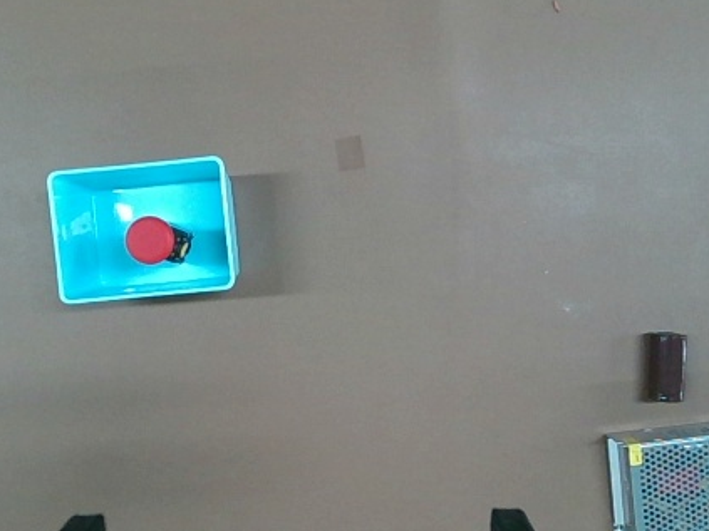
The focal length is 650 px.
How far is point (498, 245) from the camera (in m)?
0.599
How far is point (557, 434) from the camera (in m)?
0.610
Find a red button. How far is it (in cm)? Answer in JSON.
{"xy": [150, 237], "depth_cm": 52.2}
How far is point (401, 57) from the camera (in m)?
0.588
